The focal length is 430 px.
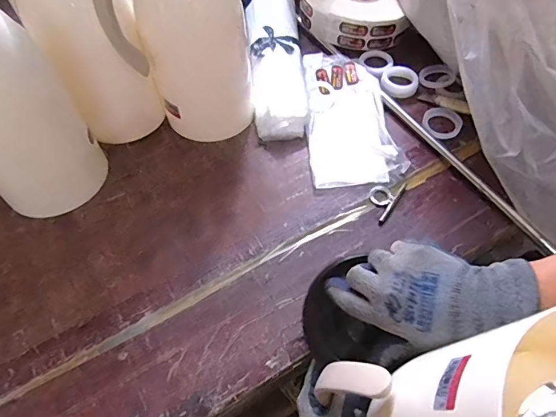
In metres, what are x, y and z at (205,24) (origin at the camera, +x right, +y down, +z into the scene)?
(-0.088, -0.223, 0.537)

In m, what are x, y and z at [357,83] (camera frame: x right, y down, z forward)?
(0.126, -0.196, 0.682)

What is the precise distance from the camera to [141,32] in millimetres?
542

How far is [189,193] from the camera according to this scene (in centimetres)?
57.8

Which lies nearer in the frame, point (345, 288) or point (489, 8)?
point (345, 288)

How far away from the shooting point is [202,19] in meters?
0.532

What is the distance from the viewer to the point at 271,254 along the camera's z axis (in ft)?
1.716

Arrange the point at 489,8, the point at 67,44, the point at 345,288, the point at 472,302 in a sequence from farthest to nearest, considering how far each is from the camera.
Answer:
the point at 67,44 → the point at 489,8 → the point at 345,288 → the point at 472,302

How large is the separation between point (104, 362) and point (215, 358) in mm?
114

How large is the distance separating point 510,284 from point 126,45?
46.5cm

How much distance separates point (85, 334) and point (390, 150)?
438mm

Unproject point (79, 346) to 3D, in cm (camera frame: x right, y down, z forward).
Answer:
(-20.9, 14.7, 46.8)

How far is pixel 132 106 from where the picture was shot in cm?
61.0

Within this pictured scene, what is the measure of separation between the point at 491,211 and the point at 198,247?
14.94 inches

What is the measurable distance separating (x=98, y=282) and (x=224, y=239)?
152mm

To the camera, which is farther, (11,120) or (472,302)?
(11,120)

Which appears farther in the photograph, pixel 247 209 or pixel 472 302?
pixel 247 209

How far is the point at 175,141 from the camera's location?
634 mm

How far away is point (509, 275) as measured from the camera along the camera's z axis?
33.4cm

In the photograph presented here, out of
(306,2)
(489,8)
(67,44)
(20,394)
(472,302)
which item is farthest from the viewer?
(306,2)

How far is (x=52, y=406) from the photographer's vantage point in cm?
43.3

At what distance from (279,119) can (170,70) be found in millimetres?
156

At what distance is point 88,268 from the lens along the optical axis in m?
0.524
